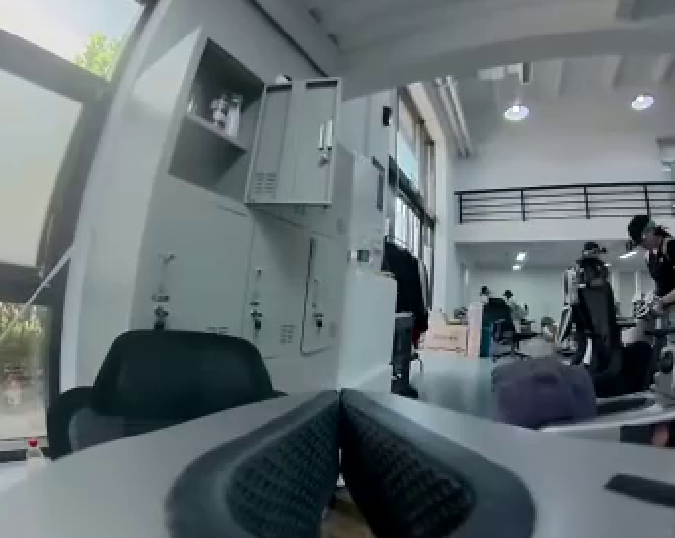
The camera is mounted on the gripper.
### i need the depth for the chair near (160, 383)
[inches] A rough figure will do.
21 inches.

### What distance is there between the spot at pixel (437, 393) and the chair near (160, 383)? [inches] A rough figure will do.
119 inches.

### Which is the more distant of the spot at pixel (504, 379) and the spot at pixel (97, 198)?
The spot at pixel (97, 198).

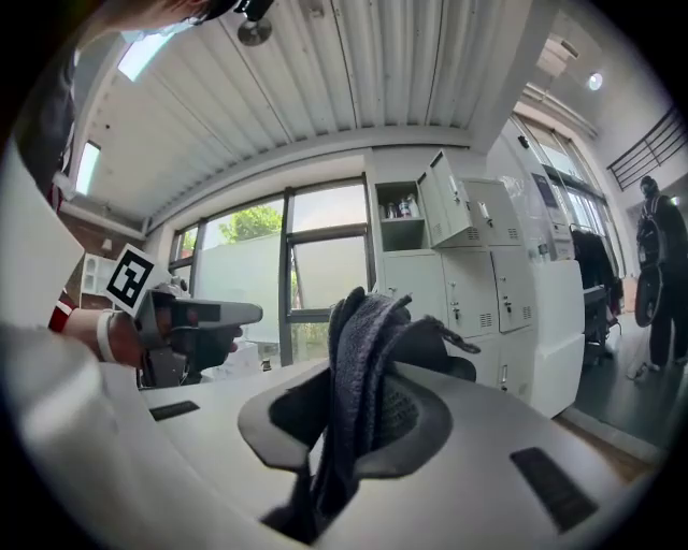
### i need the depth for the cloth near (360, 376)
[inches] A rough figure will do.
3 inches.

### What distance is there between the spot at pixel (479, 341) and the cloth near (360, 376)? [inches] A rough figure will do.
36 inches.

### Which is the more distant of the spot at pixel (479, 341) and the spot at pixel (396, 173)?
The spot at pixel (396, 173).

